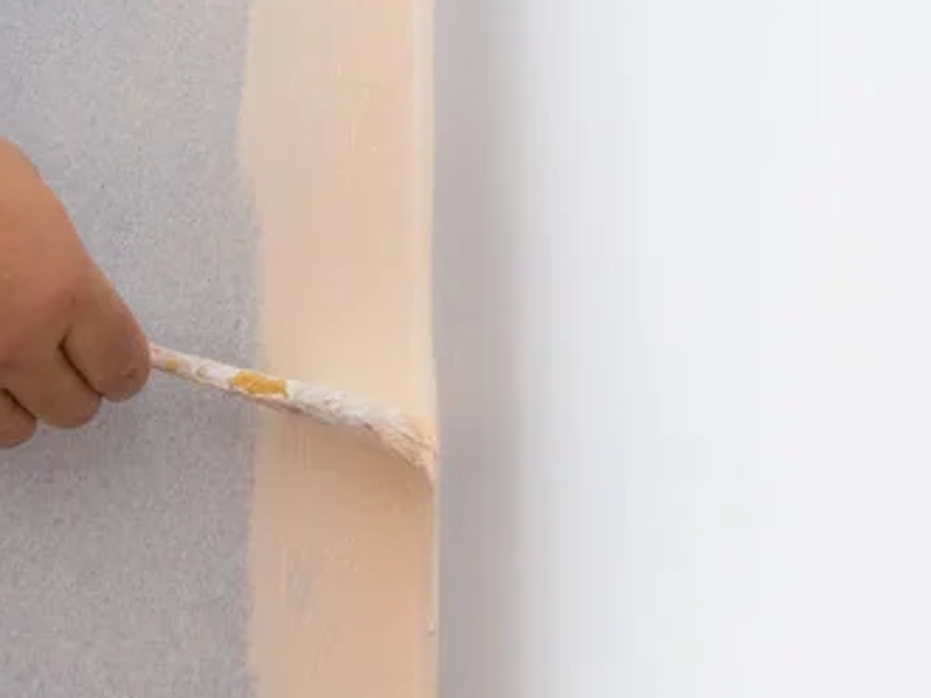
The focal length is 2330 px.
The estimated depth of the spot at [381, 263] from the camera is 927 millimetres.
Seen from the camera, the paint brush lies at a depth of 892 millimetres.
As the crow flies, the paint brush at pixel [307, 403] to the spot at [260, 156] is 105 millimetres.
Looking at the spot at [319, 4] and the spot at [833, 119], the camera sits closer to the spot at [833, 119].
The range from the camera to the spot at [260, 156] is 922 millimetres.
